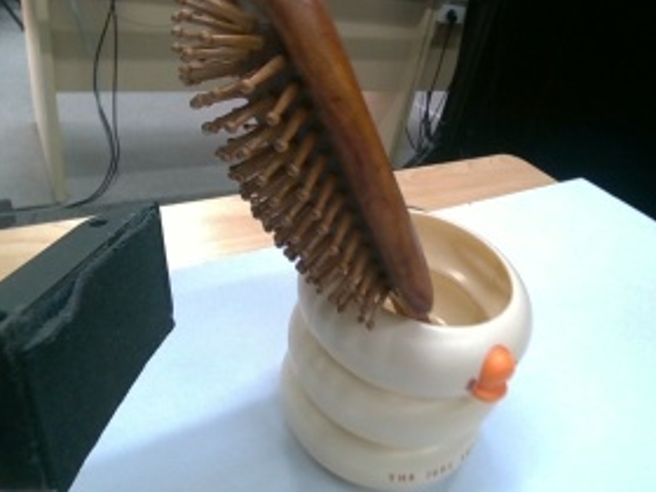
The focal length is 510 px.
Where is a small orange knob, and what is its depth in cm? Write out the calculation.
Position in the image: (495, 373)
Edges: (481, 398), (509, 352)
Span in the image = √((509 - 481)² + (398 - 352)²) = 54 px
Physical span ≈ 2.0 cm
Depth = focal length · physical span / span in the image = 510 · 2.0 / 54 = 18.9 cm
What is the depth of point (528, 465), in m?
0.260
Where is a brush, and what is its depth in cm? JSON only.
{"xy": [338, 130], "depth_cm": 12.3}
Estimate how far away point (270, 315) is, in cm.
31.0
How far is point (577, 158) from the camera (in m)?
1.320
